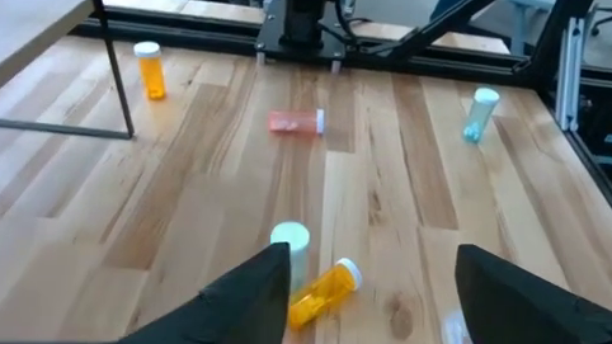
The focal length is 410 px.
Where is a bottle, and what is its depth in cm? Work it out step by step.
Position in the image: (323, 295)
Endpoints: (313, 283), (332, 308)
Apparent span = √((332 − 313)² + (308 − 283)²) = 31 px
Physical span ≈ 2.4 cm
Distance = focal length × physical span ÷ apparent span = 410 × 2.4 ÷ 31 = 31.7 cm
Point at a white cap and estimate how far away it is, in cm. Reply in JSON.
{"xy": [147, 48], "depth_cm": 45.7}
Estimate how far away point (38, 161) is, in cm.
39.4
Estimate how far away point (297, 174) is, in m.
0.427
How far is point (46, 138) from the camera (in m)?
0.418
